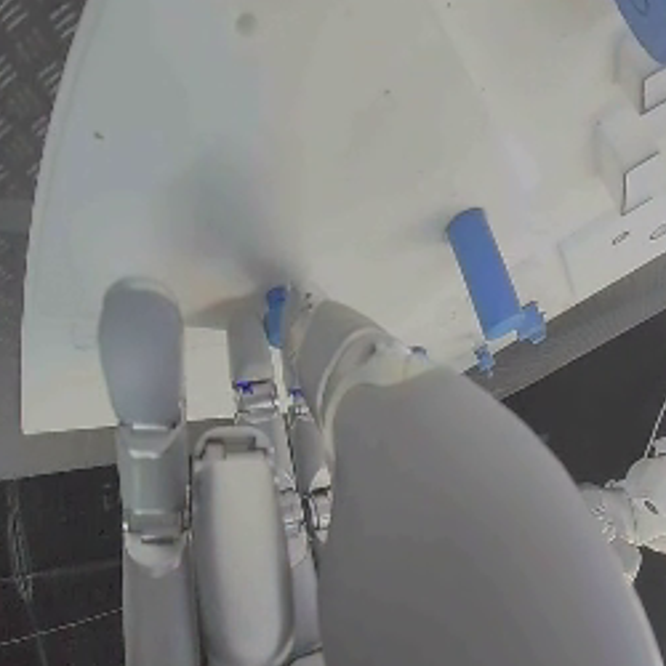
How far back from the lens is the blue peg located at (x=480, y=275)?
0.119 m

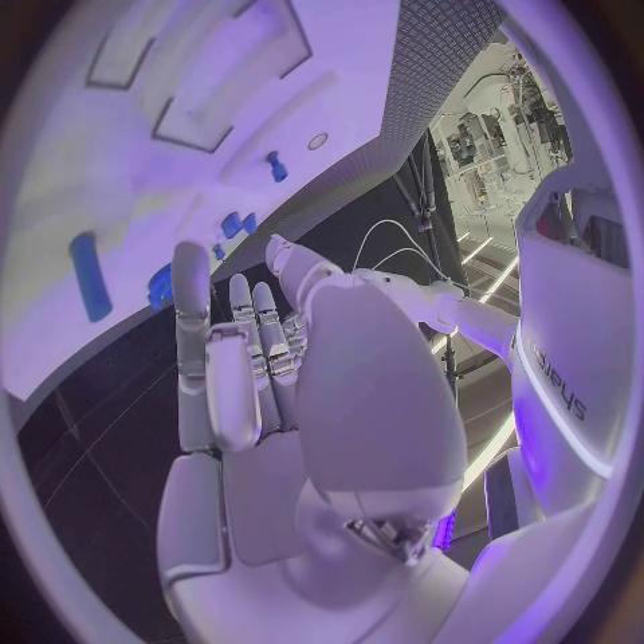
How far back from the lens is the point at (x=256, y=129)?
0.093 m

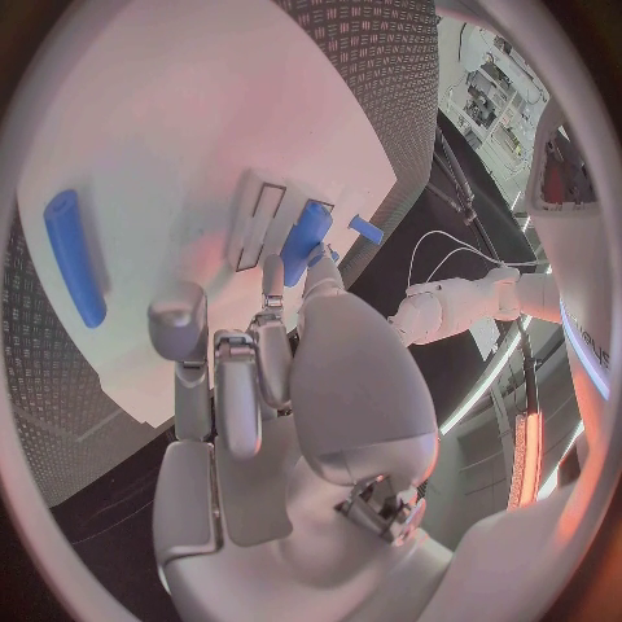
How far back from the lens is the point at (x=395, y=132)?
0.143 m

